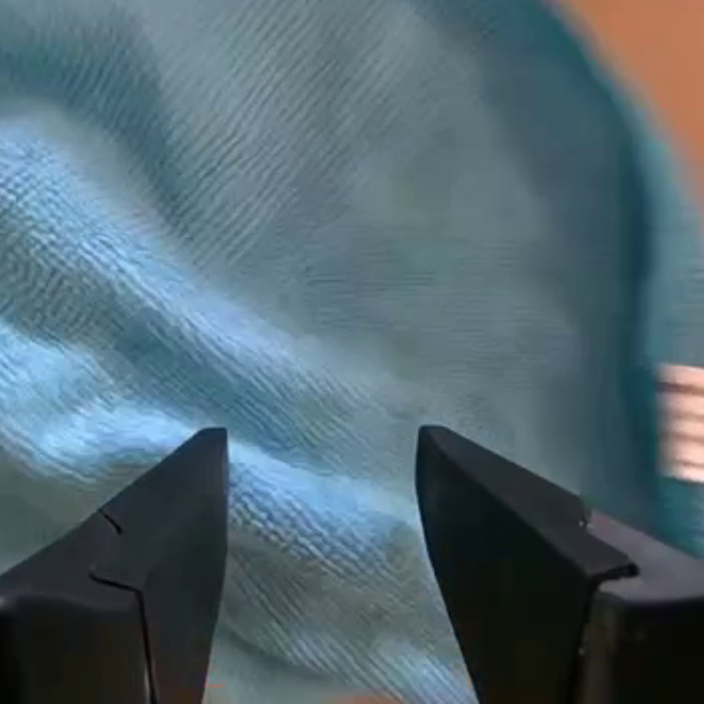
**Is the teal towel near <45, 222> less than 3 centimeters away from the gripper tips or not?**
No.

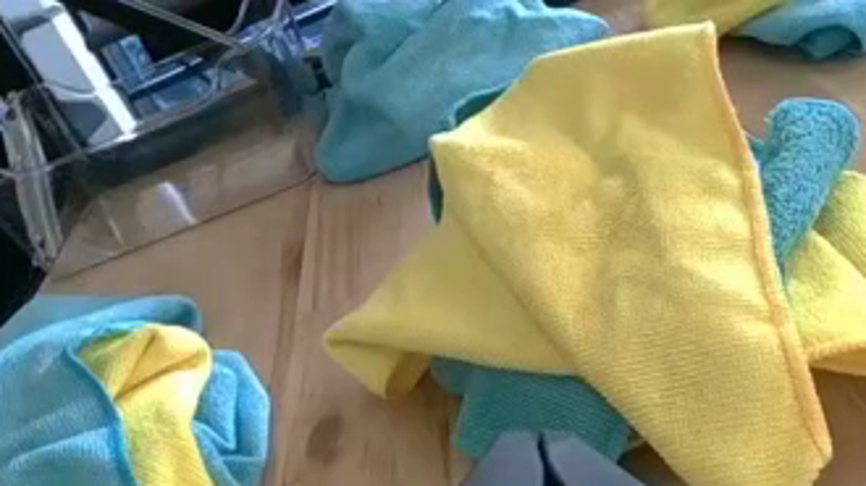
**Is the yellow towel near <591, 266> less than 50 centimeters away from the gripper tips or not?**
Yes.

